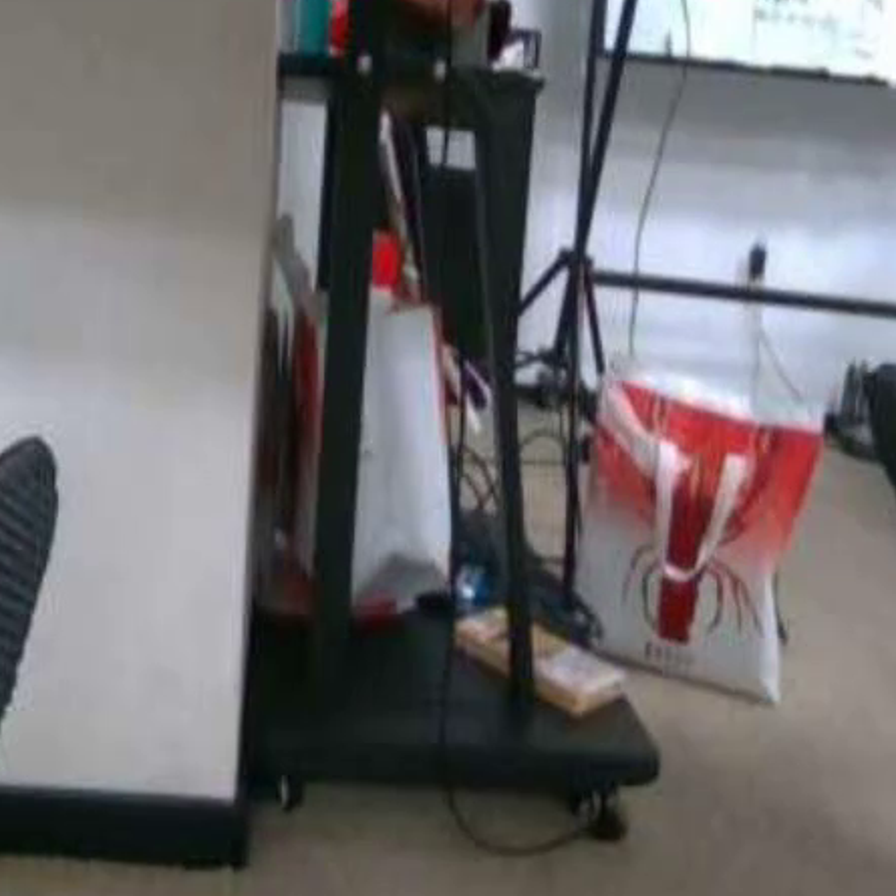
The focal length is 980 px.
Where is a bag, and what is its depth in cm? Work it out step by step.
Location: (697, 484)
Opposite edges: (585, 513), (786, 547)
Size in pixels = sqrt((786 - 585)^2 + (547 - 513)^2) = 204 px
True size: about 26.2 cm
Depth = focal length * true size / size in pixels = 980 * 26.2 / 204 = 125.9 cm
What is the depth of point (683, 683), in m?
1.34
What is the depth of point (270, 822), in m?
0.95
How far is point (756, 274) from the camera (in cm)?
296.6
